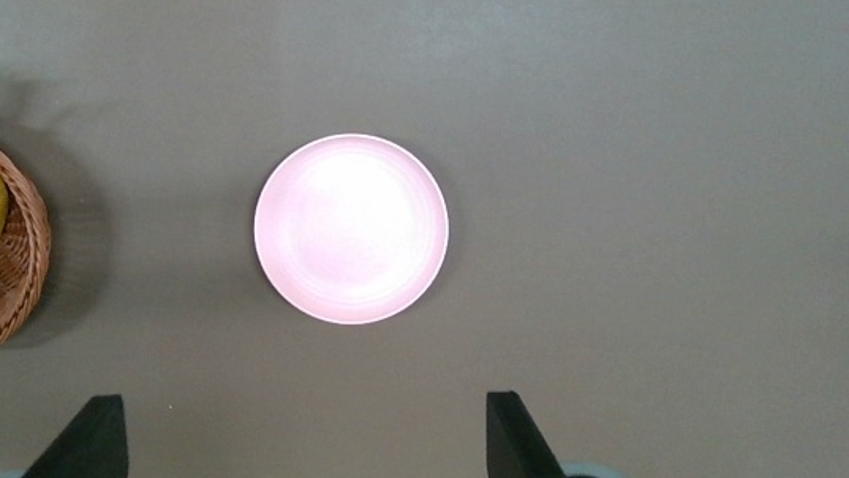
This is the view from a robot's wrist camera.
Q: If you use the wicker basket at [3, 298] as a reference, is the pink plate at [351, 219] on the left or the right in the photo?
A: Right.
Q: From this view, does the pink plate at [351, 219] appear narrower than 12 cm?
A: No.
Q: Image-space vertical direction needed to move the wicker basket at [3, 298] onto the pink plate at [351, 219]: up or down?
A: Up.
